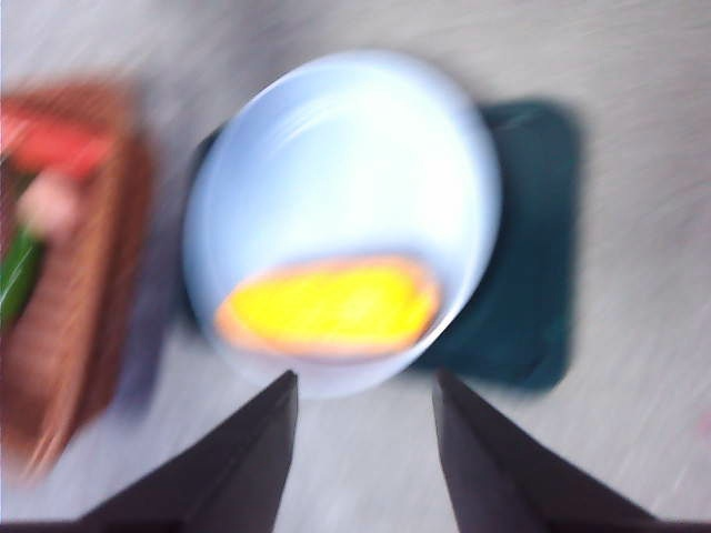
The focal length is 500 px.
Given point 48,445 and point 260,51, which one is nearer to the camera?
point 48,445

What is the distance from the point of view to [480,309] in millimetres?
275

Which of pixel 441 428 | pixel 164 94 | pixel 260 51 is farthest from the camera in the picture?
pixel 164 94

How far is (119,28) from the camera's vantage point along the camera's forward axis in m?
0.468

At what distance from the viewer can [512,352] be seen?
263mm

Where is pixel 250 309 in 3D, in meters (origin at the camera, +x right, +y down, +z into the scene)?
(-0.069, 0.027, 0.304)

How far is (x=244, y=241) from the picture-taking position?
0.345 meters

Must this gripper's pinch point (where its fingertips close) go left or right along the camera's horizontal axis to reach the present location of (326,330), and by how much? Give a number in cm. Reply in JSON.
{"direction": "left", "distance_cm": 2.2}

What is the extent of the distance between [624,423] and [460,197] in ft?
0.451

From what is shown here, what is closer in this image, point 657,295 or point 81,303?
point 657,295

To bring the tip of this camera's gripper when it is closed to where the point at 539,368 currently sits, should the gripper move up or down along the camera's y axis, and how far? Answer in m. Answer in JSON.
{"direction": "down", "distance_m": 0.023}

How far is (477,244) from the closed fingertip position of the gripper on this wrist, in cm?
14.5

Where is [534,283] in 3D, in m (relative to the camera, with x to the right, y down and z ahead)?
(0.090, 0.010, 0.263)

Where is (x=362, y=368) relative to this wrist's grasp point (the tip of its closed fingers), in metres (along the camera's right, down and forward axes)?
(-0.002, 0.028, 0.154)

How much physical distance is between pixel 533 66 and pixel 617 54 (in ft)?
0.138

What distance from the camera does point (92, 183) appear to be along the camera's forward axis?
0.401 metres

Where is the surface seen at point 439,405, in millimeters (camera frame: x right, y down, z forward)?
(16, 31, 110)

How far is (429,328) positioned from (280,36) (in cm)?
25.3

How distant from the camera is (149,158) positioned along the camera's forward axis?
0.390 metres

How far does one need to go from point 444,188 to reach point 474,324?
7.9 centimetres

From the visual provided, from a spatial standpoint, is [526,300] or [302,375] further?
[302,375]

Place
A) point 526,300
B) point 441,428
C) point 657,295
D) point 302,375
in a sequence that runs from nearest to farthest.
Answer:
1. point 441,428
2. point 657,295
3. point 526,300
4. point 302,375

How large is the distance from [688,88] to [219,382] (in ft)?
1.070

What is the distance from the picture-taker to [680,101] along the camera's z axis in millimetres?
247

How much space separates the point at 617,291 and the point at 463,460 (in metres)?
0.188

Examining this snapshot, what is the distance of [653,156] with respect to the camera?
0.818 feet

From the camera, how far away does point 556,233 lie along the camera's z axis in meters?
0.262
